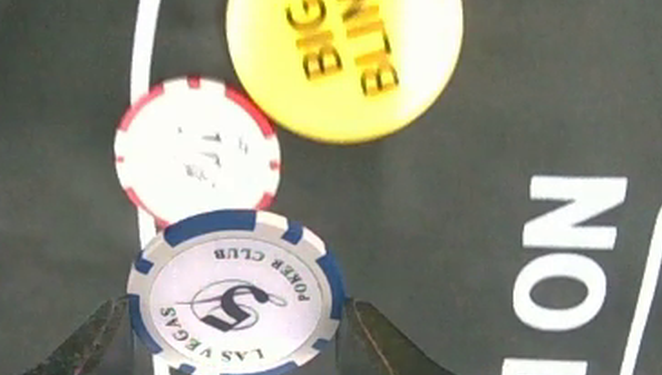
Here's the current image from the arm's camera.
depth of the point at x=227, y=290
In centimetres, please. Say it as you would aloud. Fourteen centimetres
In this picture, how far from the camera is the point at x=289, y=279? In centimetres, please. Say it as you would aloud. Fourteen centimetres
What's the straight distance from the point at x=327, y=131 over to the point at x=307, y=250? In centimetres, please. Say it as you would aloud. Five centimetres
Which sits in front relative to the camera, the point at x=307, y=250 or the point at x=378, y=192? The point at x=307, y=250
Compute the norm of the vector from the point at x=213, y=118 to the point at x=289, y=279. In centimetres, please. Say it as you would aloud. Six centimetres
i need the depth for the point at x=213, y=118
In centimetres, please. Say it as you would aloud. Eighteen centimetres
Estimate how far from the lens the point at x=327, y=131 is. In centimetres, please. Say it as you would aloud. Eighteen centimetres
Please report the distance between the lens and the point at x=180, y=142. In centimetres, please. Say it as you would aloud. Eighteen centimetres
